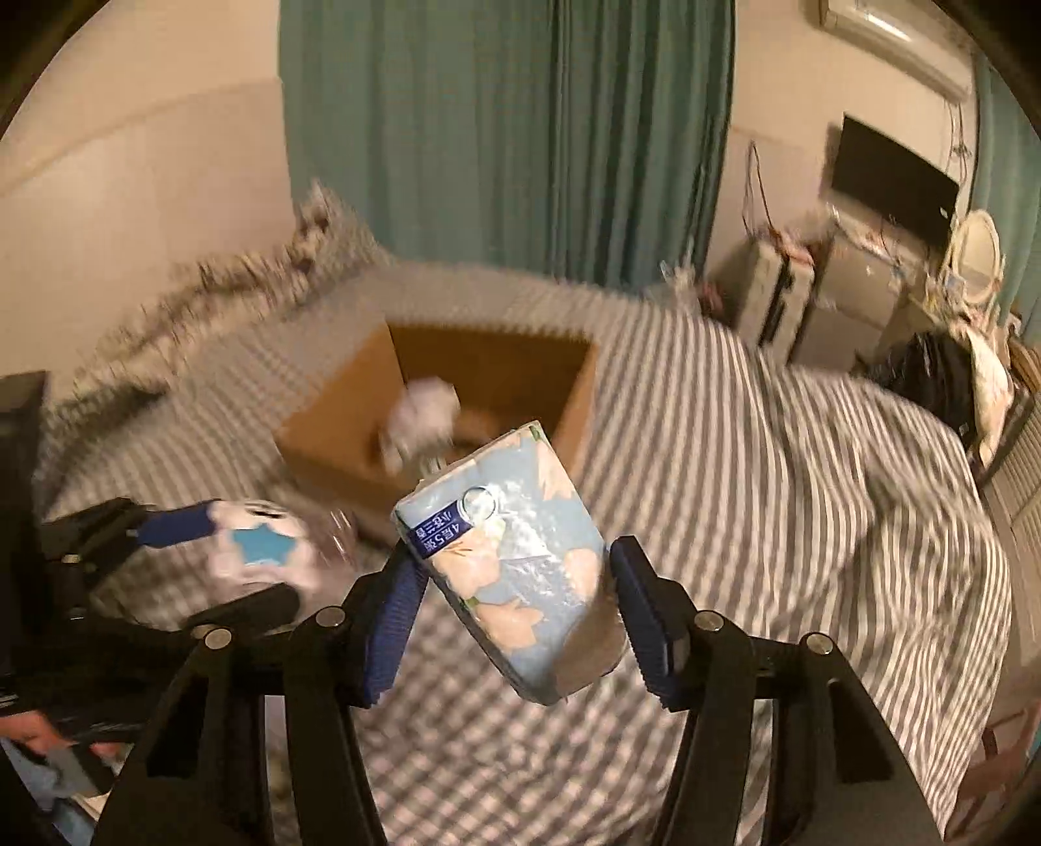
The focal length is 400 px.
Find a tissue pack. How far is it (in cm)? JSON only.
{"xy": [514, 567], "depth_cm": 9.7}
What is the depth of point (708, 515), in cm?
33.4
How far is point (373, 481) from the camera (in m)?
0.245
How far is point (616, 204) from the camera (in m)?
1.883
